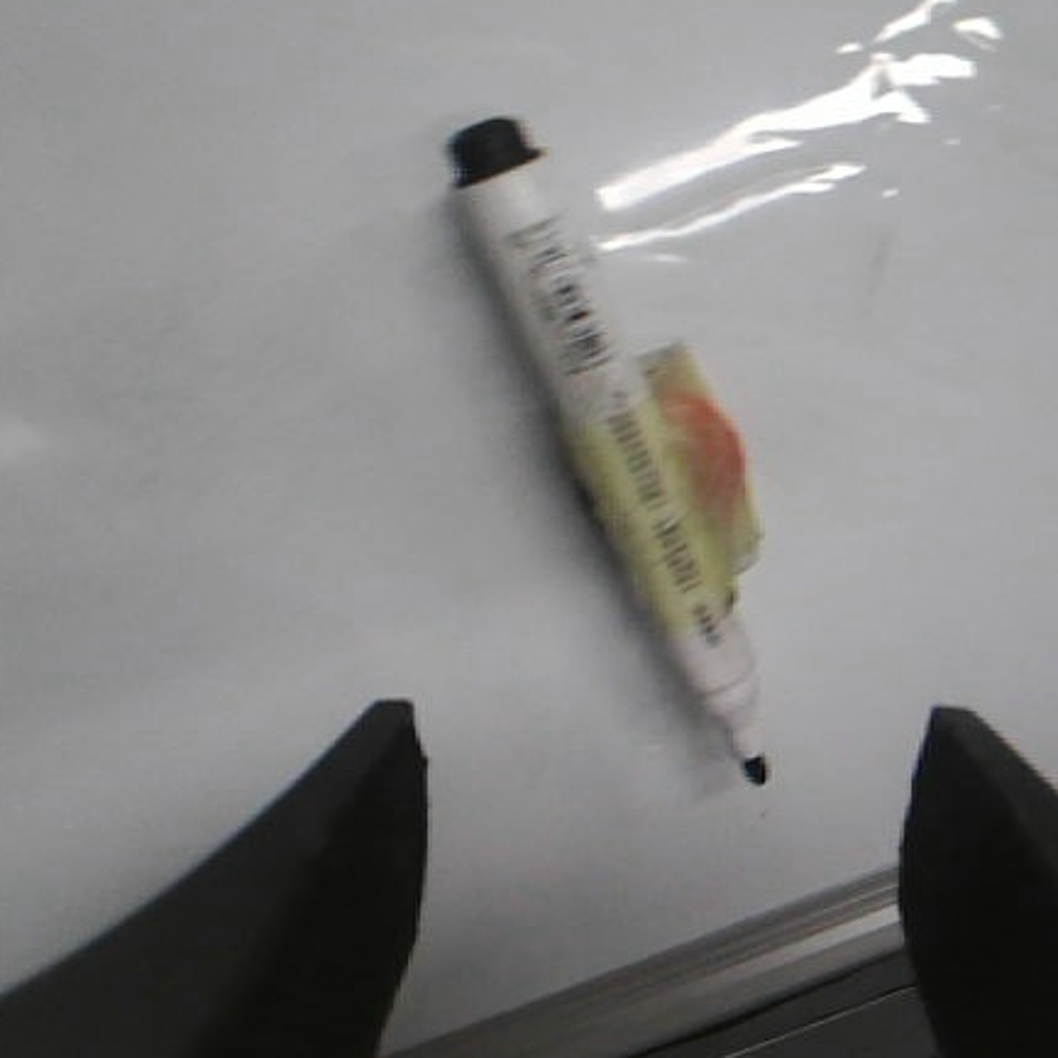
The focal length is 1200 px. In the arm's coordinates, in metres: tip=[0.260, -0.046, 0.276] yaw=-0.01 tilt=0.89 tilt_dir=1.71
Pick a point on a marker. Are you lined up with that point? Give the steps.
Marker: at (604, 404)
Spot straight below the gripper: (776, 989)
Gap right in the image ≈ -0.018 m
Gap up in the image ≈ 0.073 m
Image right, in the arm's axes = (cos(yaw), sin(yaw)) = (cos(-0.01), sin(-0.01)) = (1.000, -0.010)
Image up, in the arm's axes = (-sin(yaw), cos(yaw)) = (0.010, 1.000)
Move = gap right × image right + gap up × image up = -0.018 × (1.000, -0.010) + 0.073 × (0.010, 1.000) = (-0.017, 0.073) m
New position = tip + move = (0.260, -0.046) + (-0.017, 0.073) = (0.243, 0.027) m
Length of the move = √((-0.017)² + 0.073²) = 0.075 m
Lined up (within 0.02 m)? 0.075 ≥ 0.02, so no
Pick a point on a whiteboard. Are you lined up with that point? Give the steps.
Whiteboard: at (1034, 221)
Spot straight below the gripper: (776, 989)
Gap right in the image ≈ 0.057 m
Gap up in the image ≈ 0.120 m
Image right, in the arm's axes = (cos(yaw), sin(yaw)) = (cos(-0.01), sin(-0.01)) = (1.000, -0.010)
Image up, in the arm's axes = (-sin(yaw), cos(yaw)) = (0.010, 1.000)
Move = gap right × image right + gap up × image up = 0.057 × (1.000, -0.010) + 0.120 × (0.010, 1.000) = (0.058, 0.119) m
New position = tip + move = (0.260, -0.046) + (0.058, 0.119) = (0.318, 0.073) m
Length of the move = √(0.058² + 0.119²) = 0.132 m
Lined up (within 0.02 m)? 0.132 ≥ 0.02, so no
